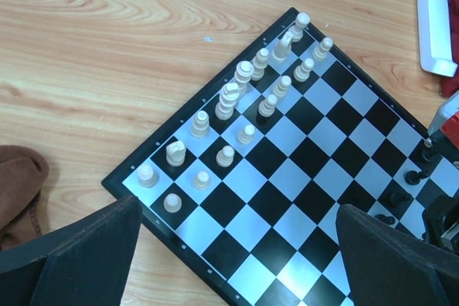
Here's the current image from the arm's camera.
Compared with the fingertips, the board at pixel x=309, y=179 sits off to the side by 6.9 cm right.
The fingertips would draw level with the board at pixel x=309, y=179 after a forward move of 12.7 cm.
